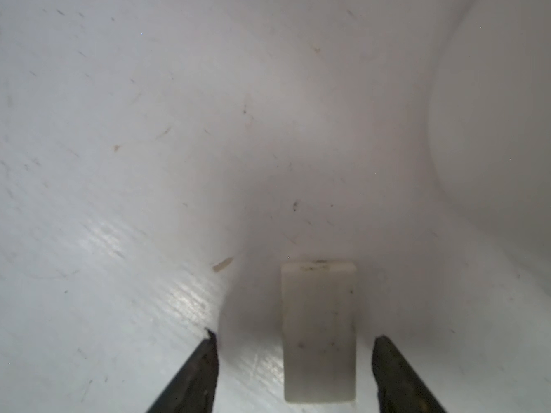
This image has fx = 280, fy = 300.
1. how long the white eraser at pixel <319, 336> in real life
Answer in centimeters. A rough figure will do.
About 5 cm.
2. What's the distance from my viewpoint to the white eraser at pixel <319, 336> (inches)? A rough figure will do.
About 4 in.
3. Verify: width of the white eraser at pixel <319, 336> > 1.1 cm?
Yep.
